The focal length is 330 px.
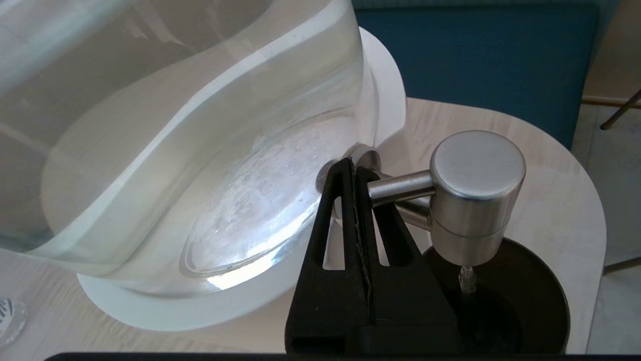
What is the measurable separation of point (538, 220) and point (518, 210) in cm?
2.0

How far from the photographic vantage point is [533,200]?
33.4 cm

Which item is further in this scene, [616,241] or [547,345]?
[616,241]

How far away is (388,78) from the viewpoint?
17.1 cm

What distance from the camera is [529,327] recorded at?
0.17 metres

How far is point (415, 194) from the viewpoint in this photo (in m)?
0.10

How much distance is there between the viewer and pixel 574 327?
0.28 metres

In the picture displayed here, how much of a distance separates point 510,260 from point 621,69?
1.26 m

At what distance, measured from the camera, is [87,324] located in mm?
469

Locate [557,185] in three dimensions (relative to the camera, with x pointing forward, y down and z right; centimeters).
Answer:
(33.3, -0.1, 24.4)

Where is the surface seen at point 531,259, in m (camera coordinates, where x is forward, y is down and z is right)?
(0.178, 0.040, 0.116)

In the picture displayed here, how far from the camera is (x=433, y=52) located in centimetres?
88.4

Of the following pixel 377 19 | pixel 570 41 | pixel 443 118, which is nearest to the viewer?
pixel 443 118

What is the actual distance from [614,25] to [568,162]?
938mm

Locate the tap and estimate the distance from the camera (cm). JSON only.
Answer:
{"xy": [475, 195], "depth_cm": 8.5}

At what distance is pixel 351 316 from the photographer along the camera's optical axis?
0.07 m

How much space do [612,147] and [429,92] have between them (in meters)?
0.72

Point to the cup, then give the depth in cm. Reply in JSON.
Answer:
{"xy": [506, 316], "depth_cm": 17.7}

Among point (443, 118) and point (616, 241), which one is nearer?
point (443, 118)
